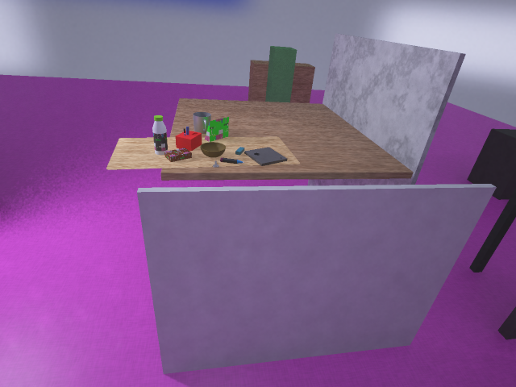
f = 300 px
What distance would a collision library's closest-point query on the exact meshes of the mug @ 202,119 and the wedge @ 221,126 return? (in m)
approx. 0.038 m

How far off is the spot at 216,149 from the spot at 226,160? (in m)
approx. 0.105 m

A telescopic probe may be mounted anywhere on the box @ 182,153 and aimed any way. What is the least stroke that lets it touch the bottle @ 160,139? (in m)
approx. 0.020 m

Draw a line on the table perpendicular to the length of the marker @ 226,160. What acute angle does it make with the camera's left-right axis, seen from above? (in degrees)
approx. 86 degrees

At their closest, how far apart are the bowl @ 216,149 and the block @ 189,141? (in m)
approx. 0.043 m

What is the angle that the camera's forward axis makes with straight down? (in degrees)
approx. 60 degrees

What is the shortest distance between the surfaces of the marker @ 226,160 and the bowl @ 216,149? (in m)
approx. 0.016 m

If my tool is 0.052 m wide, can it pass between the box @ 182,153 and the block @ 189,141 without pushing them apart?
no

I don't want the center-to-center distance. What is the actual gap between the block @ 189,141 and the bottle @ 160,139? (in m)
approx. 0.045 m

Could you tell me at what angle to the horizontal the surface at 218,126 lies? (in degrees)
approx. 90 degrees

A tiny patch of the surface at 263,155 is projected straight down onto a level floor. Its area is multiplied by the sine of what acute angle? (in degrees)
approx. 89 degrees

